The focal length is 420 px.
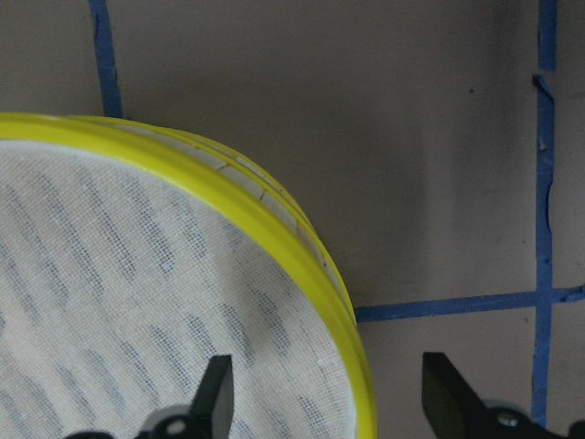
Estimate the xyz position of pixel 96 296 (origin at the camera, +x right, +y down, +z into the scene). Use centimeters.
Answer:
(-7.6, 3.0, 15.9)

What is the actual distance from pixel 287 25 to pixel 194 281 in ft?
0.483

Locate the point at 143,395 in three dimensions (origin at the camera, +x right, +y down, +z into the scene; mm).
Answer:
(-61, 71, 167)

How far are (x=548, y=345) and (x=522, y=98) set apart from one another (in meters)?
0.152

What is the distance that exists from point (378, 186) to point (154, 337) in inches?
5.66

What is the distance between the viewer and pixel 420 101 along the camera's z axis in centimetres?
23.4

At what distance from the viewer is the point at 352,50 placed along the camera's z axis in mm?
228

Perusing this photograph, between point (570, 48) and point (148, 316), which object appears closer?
point (148, 316)

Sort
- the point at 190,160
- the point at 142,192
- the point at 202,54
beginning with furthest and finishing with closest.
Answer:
1. the point at 202,54
2. the point at 142,192
3. the point at 190,160

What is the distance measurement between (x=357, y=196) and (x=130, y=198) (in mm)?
133

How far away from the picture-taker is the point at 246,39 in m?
0.226

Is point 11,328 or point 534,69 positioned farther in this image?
point 534,69

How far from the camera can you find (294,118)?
234mm

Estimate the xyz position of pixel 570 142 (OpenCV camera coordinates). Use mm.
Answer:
(156, -43, 240)

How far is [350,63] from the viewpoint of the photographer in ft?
0.752

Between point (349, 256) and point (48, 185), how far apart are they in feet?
0.523

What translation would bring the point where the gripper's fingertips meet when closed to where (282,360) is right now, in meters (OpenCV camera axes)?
(-0.017, -0.005, 0.002)

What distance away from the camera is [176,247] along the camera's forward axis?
0.153m

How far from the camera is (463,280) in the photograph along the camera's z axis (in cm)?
25.3

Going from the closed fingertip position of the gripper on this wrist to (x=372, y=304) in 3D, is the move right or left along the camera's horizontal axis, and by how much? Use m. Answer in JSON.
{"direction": "right", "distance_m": 0.034}

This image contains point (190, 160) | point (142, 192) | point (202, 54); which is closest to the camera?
point (190, 160)

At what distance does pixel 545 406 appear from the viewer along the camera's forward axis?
270mm

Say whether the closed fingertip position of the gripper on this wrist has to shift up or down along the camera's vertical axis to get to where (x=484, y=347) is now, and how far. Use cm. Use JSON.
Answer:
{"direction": "down", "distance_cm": 2.1}

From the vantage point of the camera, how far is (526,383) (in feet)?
0.876

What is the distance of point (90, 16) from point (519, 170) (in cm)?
25.0

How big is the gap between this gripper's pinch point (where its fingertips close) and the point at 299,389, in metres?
0.013
